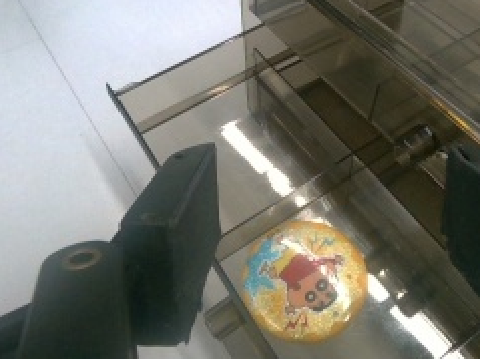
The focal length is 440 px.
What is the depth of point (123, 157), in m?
0.228
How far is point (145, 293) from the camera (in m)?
0.070
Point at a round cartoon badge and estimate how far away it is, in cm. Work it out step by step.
Position in the image: (304, 271)
Edges: (244, 281), (364, 281)
Size in the image = 364 - 244 = 120 px
Physical size ≈ 4.1 cm
Depth = focal length * physical size / size in the image = 440 * 4.1 / 120 = 15.0 cm
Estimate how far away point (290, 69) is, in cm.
19.8
